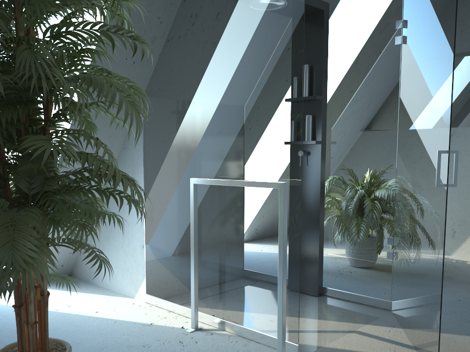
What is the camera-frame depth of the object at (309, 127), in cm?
326.4
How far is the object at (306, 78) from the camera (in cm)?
324.5
